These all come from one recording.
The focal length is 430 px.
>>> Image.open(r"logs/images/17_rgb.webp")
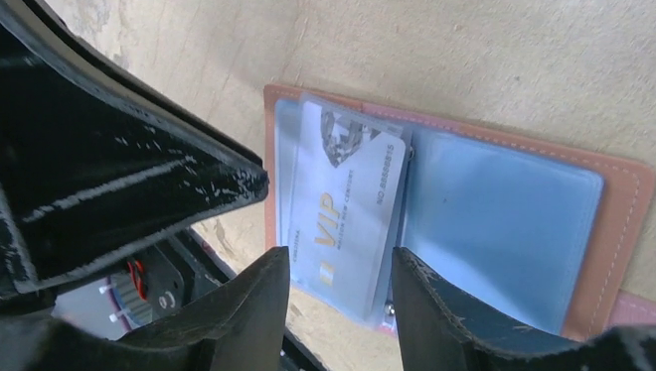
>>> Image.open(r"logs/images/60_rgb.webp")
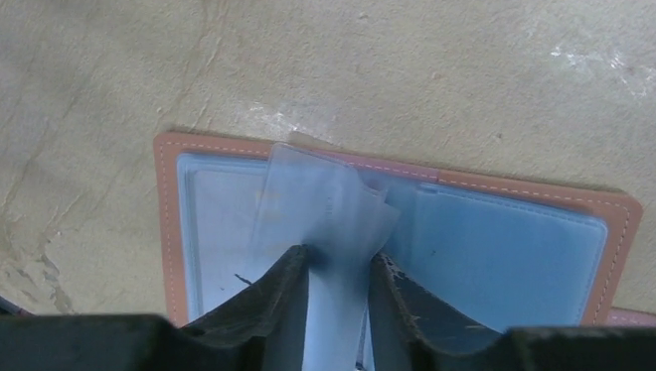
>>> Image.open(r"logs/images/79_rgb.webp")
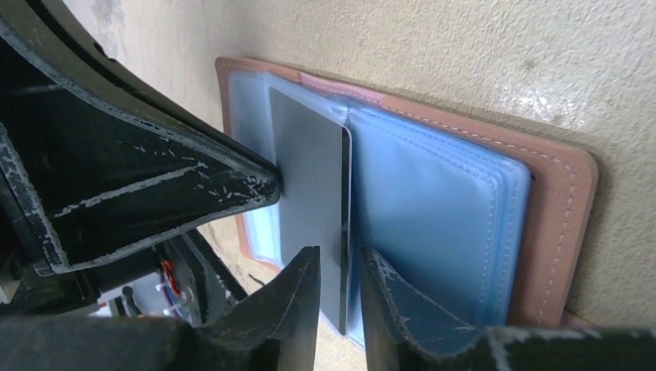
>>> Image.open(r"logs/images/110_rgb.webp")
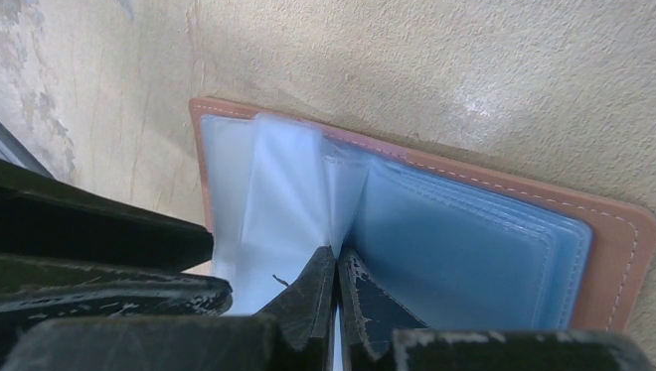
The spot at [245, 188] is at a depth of 16.1 cm.
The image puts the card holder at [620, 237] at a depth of 9.2 cm.
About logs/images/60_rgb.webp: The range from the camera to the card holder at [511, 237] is 13.1 cm.
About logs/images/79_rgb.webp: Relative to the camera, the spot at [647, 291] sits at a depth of 8.2 cm.
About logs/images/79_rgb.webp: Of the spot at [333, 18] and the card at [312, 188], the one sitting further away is the card at [312, 188].
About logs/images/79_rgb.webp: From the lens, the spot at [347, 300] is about 16.0 cm away.
